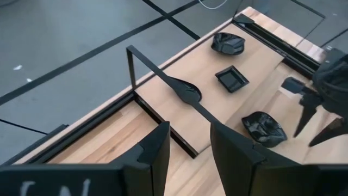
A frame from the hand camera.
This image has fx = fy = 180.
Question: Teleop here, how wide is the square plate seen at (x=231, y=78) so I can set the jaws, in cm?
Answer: Approximately 6.0cm.

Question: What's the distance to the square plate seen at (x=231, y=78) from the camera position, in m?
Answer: Approximately 0.437m.

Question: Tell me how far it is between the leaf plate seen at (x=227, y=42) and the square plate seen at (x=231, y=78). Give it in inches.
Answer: Approximately 4.1in.

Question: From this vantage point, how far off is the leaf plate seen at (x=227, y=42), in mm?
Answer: Approximately 467mm.

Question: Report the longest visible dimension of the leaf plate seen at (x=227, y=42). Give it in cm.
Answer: Approximately 8.6cm.

